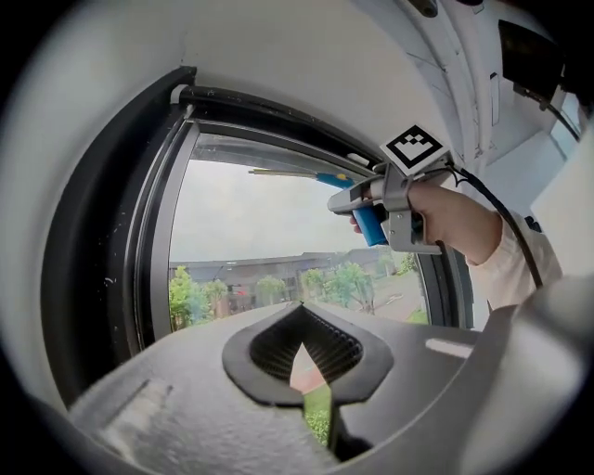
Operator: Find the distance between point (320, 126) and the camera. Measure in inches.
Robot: Its depth is about 9.5 in.
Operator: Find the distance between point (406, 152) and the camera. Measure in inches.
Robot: Its depth is about 4.9 in.
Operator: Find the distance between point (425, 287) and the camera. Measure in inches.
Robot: Its depth is about 17.7 in.
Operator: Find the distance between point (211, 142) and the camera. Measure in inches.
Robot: Its depth is about 9.6 in.
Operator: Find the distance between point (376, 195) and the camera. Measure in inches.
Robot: Its depth is about 6.7 in.
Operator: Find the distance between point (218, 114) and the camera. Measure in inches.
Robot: Its depth is about 6.6 in.
